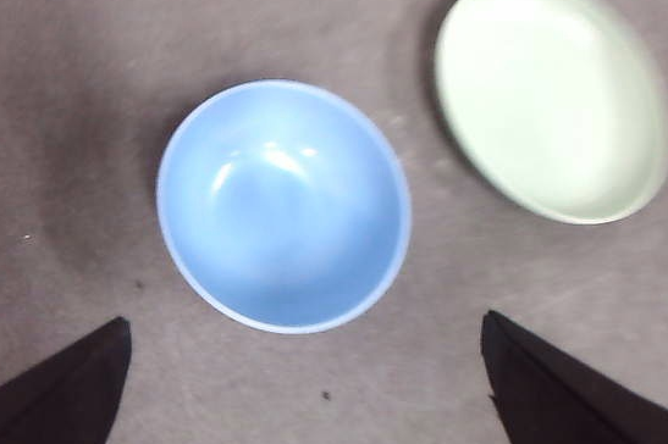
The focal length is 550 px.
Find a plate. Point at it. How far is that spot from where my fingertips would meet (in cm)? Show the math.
Where the fingertips would meet: at (312, 330), depth ≈ 12.3 cm
Plate: at (555, 96), depth ≈ 43.7 cm
Ahead = object depth - fingertip depth = 43.7 - 12.3 = 31.4 cm
Right of the fingertips ≈ 19.2 cm
Down from the fingertips ≈ -10.8 cm
Total distance = √(ahead² + right² + down²) = √(31.4² + 19.2² + (-10.8)²) = 38.4 cm
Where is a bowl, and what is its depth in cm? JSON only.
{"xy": [283, 207], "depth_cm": 33.9}
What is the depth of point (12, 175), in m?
0.30
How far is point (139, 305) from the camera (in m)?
0.30
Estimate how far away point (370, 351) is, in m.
0.34
